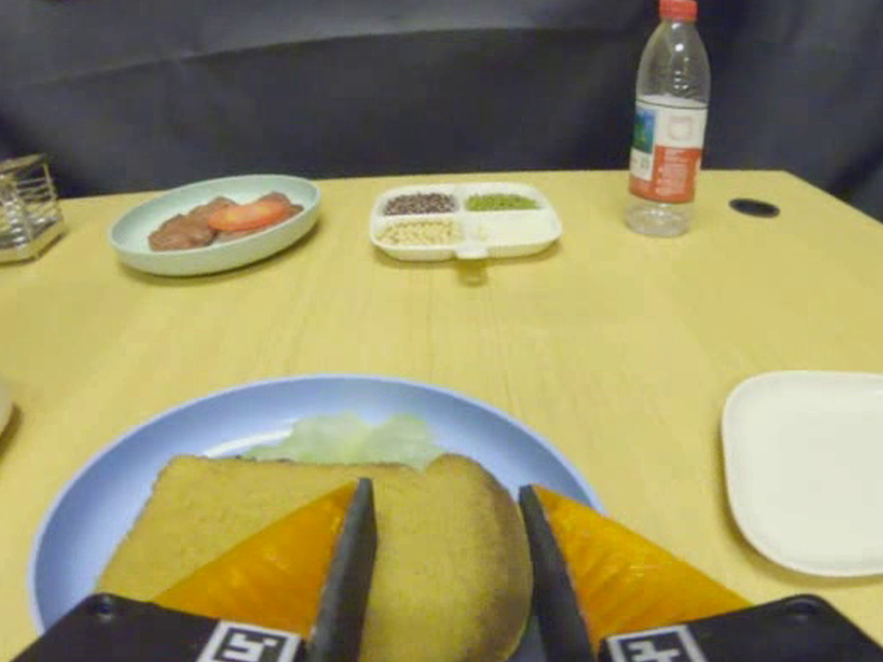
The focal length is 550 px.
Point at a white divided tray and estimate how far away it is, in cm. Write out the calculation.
Position in the image: (457, 232)
Edges: (370, 224), (557, 217)
Size in the image = sqrt((557 - 370)^2 + (224 - 217)^2) = 187 px
Physical size ≈ 16.8 cm
Distance = focal length * physical size / size in the image = 550 * 16.8 / 187 = 49.4 cm
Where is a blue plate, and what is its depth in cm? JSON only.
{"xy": [244, 415], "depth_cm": 22.7}
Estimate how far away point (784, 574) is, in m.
0.151
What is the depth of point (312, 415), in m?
0.231
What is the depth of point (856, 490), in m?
0.182
